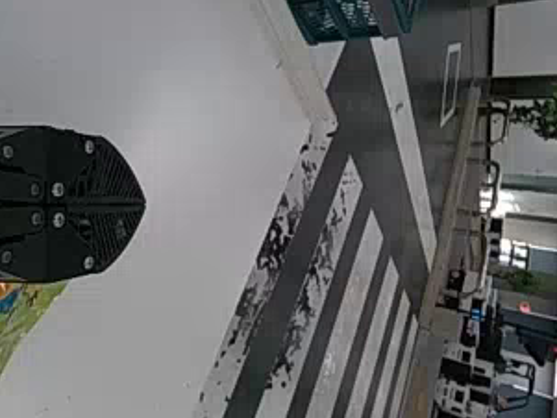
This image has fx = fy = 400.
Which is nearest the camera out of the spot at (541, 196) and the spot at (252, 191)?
spot at (252, 191)
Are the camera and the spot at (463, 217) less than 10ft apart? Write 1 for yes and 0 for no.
0
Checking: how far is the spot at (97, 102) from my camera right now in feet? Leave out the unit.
1.1
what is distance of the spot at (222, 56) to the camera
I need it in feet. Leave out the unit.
1.6
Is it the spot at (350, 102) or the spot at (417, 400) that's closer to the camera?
spot at (350, 102)
